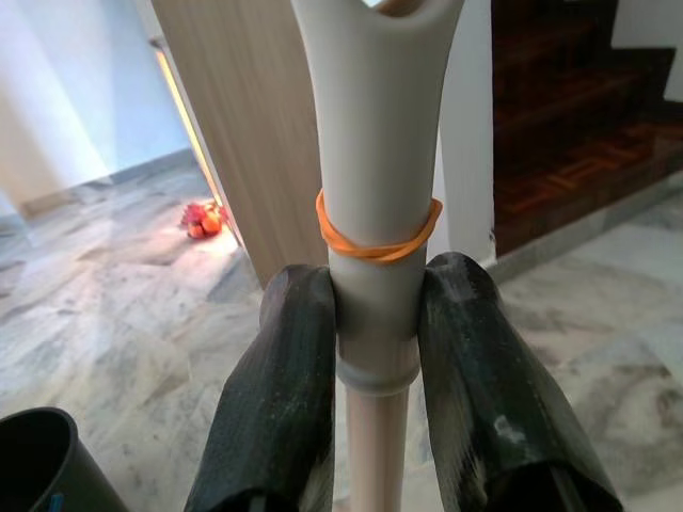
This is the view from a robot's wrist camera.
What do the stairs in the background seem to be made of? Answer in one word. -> Wood
camera distance: the spot at x=227, y=184 less than the cream broom handle at x=375, y=159? (yes/no) -> No.
dist the spot at x=227, y=184 to the cream broom handle at x=375, y=159? -> 128.9 cm.
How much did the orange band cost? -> Can't tell from the photo
Tell me the distance between the camera and the spot at x=141, y=452. -> 103.4 cm.
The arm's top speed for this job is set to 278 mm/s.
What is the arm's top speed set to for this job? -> 278 mm/s
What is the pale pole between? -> The two dark gripper fingers
